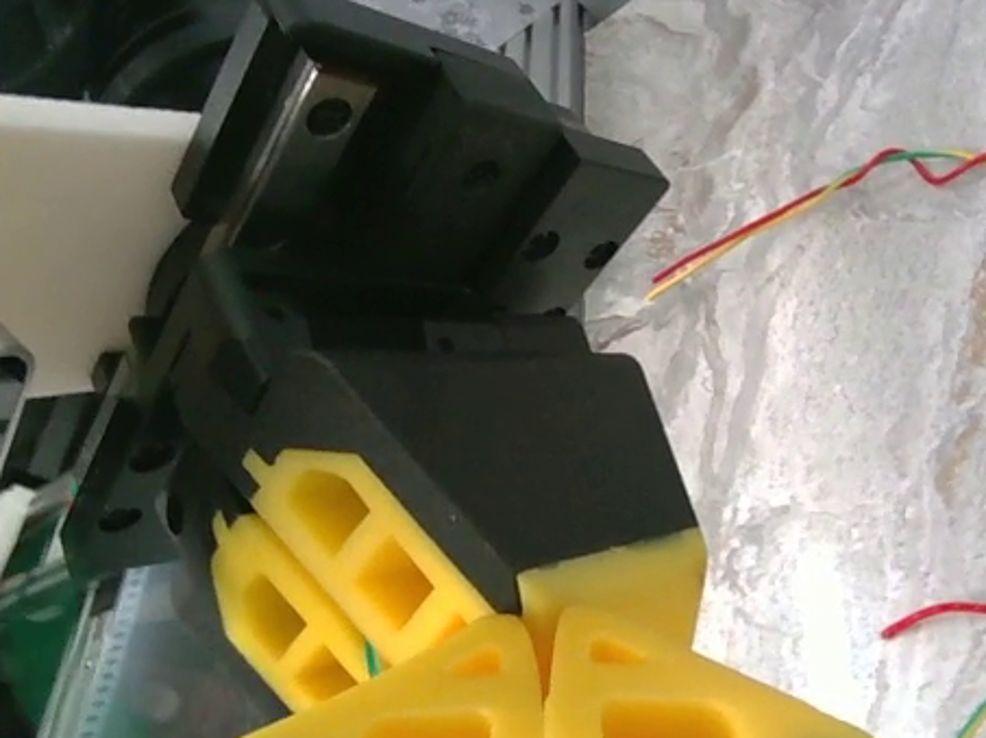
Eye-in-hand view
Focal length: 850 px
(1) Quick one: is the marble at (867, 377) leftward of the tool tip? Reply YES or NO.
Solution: NO
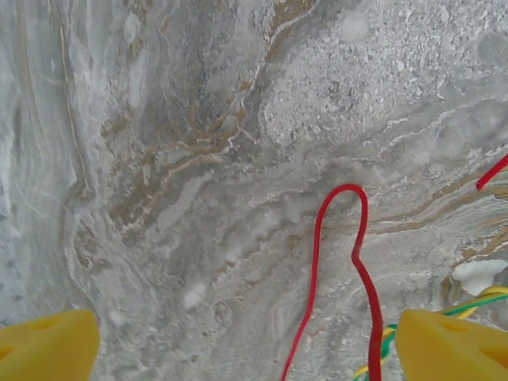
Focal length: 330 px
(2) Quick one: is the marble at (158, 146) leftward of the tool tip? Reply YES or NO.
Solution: YES
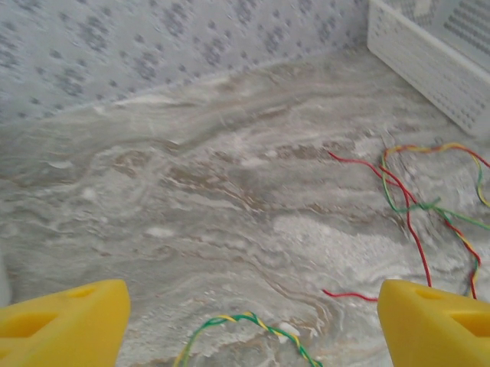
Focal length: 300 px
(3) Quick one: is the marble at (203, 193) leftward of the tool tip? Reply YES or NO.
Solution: YES
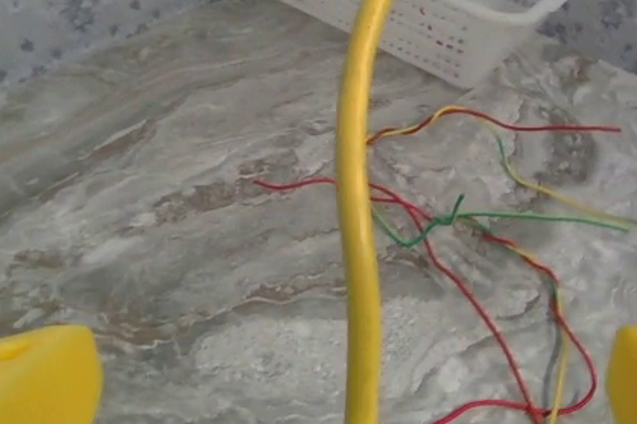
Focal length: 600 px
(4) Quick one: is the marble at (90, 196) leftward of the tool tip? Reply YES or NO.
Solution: YES
